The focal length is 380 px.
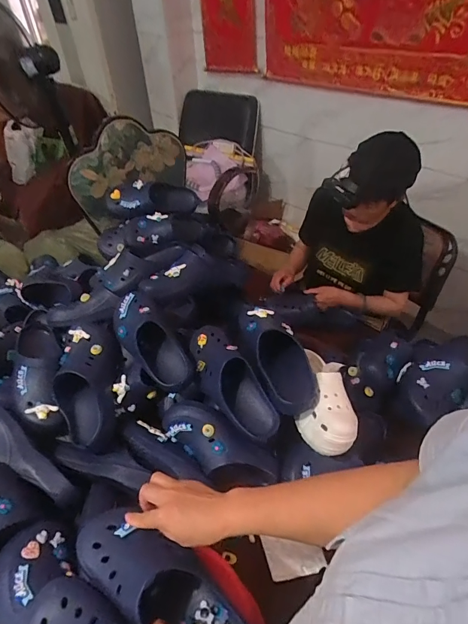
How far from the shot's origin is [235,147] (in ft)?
7.31

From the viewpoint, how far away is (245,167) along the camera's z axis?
2.17m

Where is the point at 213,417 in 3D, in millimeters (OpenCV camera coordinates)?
(-43, 226, 820)

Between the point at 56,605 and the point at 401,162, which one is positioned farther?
the point at 401,162

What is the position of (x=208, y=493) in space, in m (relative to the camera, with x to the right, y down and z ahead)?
(-0.034, 0.244, 0.517)

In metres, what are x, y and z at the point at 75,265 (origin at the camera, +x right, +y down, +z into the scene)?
(-0.592, -0.174, 1.437)

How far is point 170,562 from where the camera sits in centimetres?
49.8

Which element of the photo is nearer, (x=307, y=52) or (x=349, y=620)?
(x=349, y=620)

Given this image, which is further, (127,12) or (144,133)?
(127,12)

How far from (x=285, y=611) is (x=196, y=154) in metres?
2.10

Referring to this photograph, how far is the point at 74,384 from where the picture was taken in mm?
826

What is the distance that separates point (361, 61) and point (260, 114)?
1.867ft

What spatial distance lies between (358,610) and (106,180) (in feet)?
4.50

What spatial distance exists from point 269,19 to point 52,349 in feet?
6.03

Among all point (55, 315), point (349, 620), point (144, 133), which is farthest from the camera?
point (144, 133)

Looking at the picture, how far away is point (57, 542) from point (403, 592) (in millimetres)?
682

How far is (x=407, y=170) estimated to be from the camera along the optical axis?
1.05 meters

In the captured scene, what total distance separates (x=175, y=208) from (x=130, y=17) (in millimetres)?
1433

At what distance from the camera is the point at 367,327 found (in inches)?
51.69

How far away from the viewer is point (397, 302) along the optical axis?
4.082 ft

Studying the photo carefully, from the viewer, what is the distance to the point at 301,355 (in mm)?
830

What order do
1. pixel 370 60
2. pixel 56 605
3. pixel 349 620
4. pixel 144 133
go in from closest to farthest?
pixel 349 620, pixel 56 605, pixel 144 133, pixel 370 60

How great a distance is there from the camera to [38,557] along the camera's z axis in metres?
0.66
